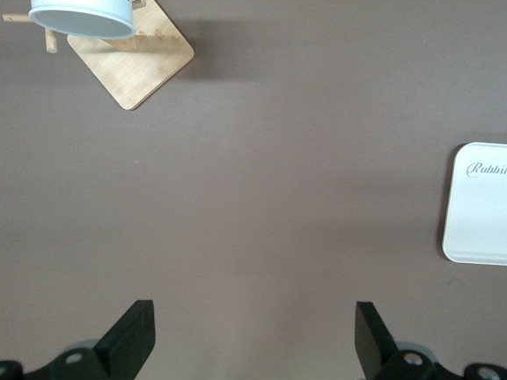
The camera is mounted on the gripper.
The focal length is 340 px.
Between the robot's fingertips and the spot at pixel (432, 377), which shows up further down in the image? The spot at pixel (432, 377)
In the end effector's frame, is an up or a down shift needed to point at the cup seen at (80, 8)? Up
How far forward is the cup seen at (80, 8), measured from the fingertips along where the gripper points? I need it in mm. 159 millimetres
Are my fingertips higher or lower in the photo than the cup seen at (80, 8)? Lower
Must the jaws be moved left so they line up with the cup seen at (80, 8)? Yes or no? Yes
